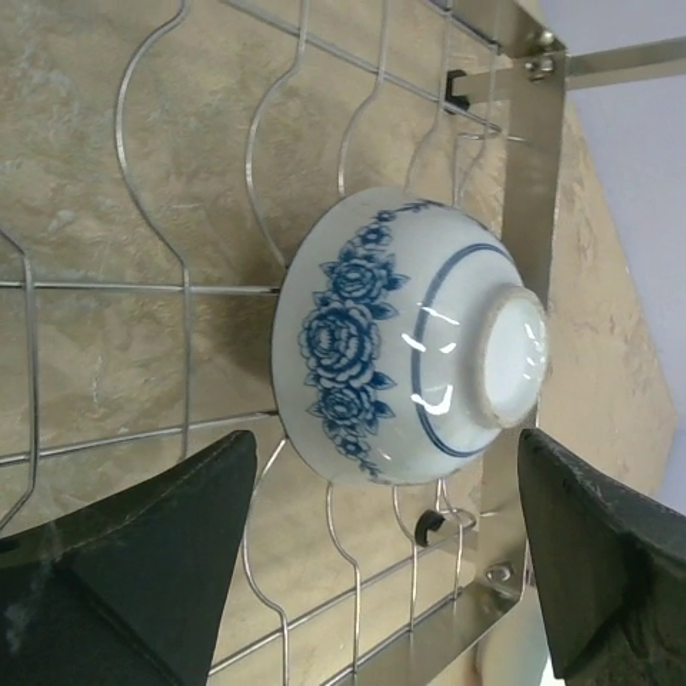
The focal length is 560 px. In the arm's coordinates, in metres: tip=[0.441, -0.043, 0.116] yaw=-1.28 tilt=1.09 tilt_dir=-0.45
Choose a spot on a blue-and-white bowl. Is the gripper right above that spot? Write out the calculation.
Blue-and-white bowl: at (408, 353)
Going straight down, the gripper lands at: (188, 394)
Error right in the picture ~ 0.019 m
Error up in the picture ~ 0.021 m
Picture right, in the arm's axes = (cos(yaw), sin(yaw)) = (cos(-1.28), sin(-1.28)) = (0.287, -0.958)
Picture up, in the arm's axes = (-sin(yaw), cos(yaw)) = (0.958, 0.287)
Move = error right * picture right + error up * picture up = 0.019 * (0.287, -0.958) + 0.021 * (0.958, 0.287) = (0.026, -0.012) m
Target = tip + move = (0.441, -0.043) + (0.026, -0.012) = (0.467, -0.055) m
Length of the move = sqrt(0.026**2 + (-0.012)**2) = 0.029 m
Lined up (within 0.02 m)? 0.029 >= 0.02, so no
